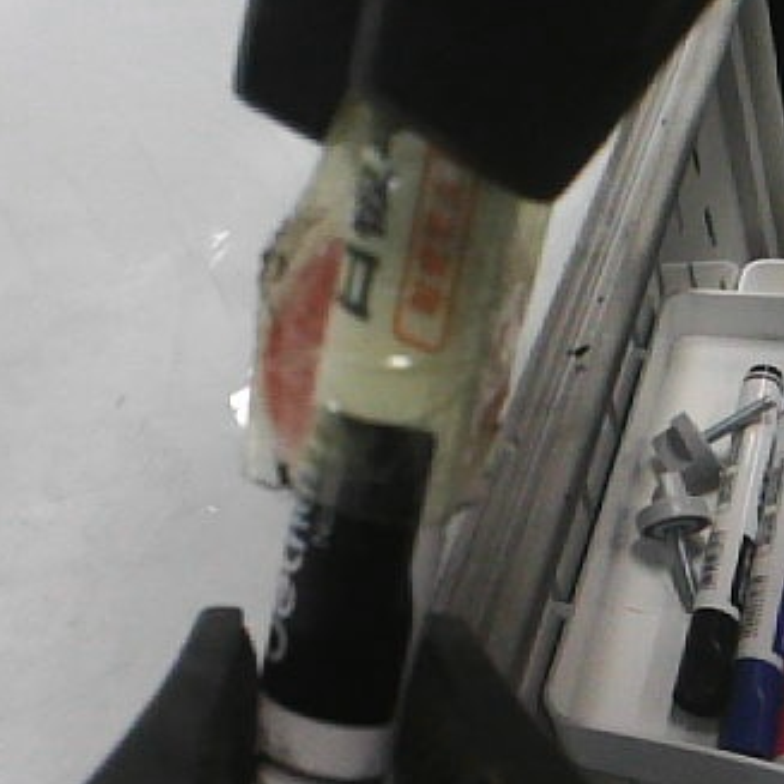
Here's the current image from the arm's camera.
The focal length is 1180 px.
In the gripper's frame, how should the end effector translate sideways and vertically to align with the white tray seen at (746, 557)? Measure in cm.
right 14.2 / down 13.0

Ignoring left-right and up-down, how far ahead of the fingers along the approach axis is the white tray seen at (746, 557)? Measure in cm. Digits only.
25.2

